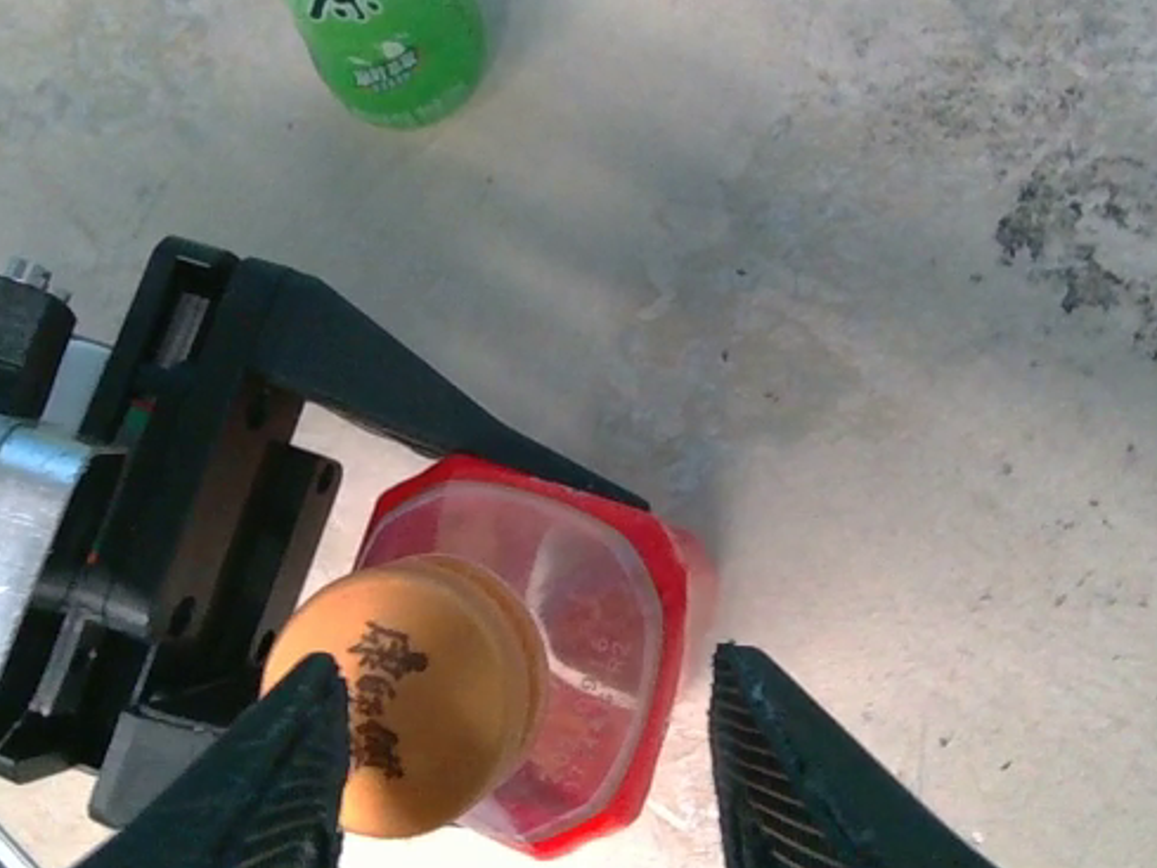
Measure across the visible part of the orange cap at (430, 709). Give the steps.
Actual size ≈ 3.0 cm
Edge pixels: (351, 575), (482, 797)
Size in the image = √((482 - 351)² + (797 - 575)²) = 258 px
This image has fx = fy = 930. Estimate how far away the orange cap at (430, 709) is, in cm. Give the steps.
Depth = focal length · actual size / size in the image = 930 · 3.0 / 258 = 10.8 cm
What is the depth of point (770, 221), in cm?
33.3
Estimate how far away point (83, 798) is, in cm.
34.7
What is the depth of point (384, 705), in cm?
10.5
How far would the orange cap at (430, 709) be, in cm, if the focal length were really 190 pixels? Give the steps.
Depth = focal length · actual size / size in the image = 190 · 3.0 / 258 = 2.2 cm
